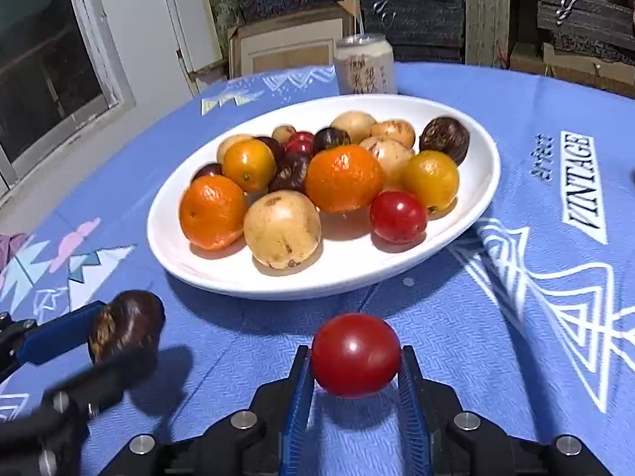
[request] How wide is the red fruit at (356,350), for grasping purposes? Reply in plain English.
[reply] Measured across, the red fruit at (356,350) comes to 3.0 centimeters.
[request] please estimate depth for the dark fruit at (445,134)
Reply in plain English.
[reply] In this image, the depth of the dark fruit at (445,134) is roughly 23.0 centimeters.
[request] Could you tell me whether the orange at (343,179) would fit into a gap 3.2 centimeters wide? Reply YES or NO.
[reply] NO
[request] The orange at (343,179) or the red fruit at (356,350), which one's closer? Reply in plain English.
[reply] Of the orange at (343,179) and the red fruit at (356,350), the one nearer the lens is the red fruit.
